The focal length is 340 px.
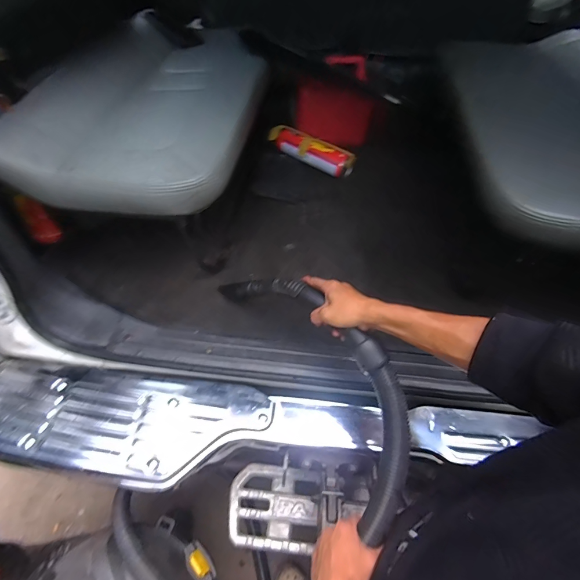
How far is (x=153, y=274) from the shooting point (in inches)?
31.31

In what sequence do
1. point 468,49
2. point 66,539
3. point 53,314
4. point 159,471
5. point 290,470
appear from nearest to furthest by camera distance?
point 159,471, point 53,314, point 290,470, point 468,49, point 66,539

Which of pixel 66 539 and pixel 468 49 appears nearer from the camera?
pixel 468 49

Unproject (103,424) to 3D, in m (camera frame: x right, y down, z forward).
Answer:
(-0.347, 0.250, 0.635)

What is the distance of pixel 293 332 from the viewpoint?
27.06 inches

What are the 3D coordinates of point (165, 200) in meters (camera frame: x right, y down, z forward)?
(-0.204, -0.146, 0.557)

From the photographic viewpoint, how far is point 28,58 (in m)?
0.71

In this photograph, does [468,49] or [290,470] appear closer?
[290,470]

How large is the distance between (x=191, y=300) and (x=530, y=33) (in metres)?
1.39

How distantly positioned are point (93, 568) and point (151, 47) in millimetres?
1186

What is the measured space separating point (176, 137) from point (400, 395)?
586mm

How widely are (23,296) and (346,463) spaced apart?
0.67 metres

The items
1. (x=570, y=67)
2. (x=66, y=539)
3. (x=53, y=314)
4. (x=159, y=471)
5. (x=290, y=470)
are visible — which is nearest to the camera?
(x=159, y=471)

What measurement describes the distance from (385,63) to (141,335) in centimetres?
121.8

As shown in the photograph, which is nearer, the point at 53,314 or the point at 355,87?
the point at 53,314

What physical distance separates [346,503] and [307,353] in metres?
0.34

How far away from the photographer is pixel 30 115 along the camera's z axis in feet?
2.12

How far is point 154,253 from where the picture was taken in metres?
0.84

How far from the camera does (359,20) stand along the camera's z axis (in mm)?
1271

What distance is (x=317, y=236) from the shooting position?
888 millimetres

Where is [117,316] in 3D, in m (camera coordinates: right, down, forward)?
(-0.358, 0.055, 0.709)

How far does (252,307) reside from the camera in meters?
0.70

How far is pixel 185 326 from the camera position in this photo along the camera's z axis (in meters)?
0.69
